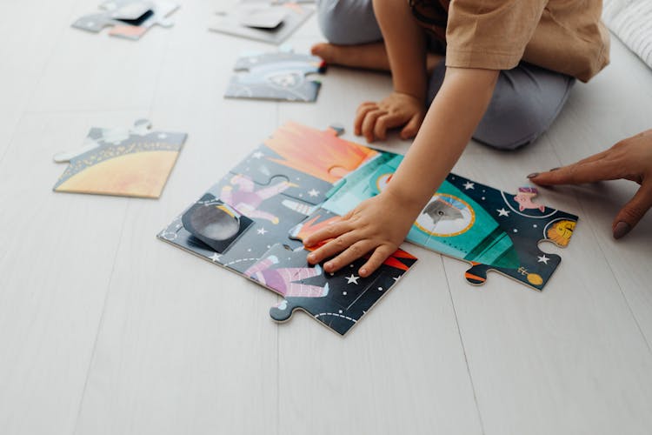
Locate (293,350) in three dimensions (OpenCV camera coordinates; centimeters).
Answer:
(-4, 17, 72)

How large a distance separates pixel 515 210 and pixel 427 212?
0.49ft

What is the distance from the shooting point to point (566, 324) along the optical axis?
2.43 ft

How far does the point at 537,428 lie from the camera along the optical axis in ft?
2.08

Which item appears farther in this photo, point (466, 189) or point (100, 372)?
point (466, 189)

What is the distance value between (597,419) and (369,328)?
0.96 ft

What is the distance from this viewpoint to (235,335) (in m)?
0.74

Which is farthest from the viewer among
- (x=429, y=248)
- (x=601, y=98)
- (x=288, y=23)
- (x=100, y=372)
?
(x=288, y=23)

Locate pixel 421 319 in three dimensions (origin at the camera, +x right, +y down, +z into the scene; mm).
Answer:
(132, 141, 751)

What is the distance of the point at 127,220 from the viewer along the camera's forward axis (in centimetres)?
92

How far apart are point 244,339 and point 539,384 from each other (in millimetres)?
382

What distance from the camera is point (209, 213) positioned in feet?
2.95

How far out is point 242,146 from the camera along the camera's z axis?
107cm

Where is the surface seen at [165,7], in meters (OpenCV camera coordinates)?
(-0.46, -0.60, 1.56)

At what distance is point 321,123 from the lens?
3.68 ft

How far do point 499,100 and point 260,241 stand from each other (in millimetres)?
528

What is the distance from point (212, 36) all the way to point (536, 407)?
1188 mm

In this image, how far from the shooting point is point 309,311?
2.45 ft

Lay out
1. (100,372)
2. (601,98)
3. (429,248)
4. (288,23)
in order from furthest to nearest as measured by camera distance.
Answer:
(288,23) → (601,98) → (429,248) → (100,372)

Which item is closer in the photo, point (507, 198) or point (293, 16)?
point (507, 198)

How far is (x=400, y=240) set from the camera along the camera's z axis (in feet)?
2.70

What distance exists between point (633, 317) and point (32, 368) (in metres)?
0.81

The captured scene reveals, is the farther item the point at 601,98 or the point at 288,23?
the point at 288,23
